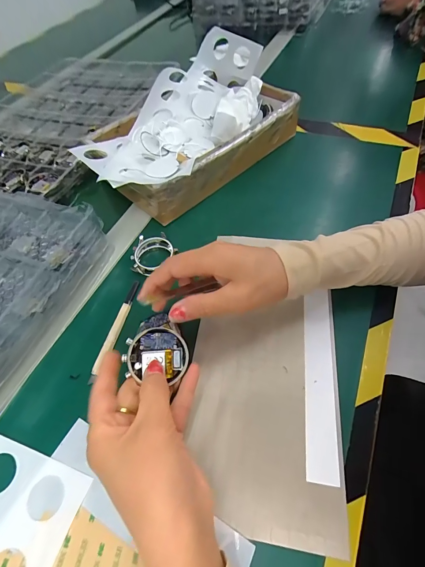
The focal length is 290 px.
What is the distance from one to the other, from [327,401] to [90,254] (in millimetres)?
288

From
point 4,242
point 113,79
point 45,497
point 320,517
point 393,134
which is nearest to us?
point 320,517

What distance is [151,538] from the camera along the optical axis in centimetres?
15.2

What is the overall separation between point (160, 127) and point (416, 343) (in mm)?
1124

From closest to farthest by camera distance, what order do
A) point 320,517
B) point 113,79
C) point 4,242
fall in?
point 320,517 → point 4,242 → point 113,79

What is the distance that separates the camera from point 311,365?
0.868 feet

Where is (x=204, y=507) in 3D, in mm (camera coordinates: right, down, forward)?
(-5, 128, 168)

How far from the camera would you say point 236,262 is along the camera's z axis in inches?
8.64

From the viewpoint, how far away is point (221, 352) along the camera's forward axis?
0.278 meters

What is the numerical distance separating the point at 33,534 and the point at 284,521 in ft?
0.598

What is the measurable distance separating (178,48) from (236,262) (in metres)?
1.073

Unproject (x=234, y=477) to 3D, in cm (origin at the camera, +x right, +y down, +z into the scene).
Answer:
(1.7, 14.9, 22.7)

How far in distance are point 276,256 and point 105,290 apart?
0.223 meters

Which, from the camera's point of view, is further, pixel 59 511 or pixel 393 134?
pixel 393 134

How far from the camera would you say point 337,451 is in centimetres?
22.7

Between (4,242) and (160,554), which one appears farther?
(4,242)

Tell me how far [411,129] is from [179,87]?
368 millimetres

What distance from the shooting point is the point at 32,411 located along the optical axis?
302 millimetres

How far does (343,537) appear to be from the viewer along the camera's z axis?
7.77 inches

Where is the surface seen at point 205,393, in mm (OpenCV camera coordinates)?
(-6, 98, 262)

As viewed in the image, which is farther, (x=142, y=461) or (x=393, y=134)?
(x=393, y=134)

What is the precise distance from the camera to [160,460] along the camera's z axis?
16.6cm

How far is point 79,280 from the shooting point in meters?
0.337
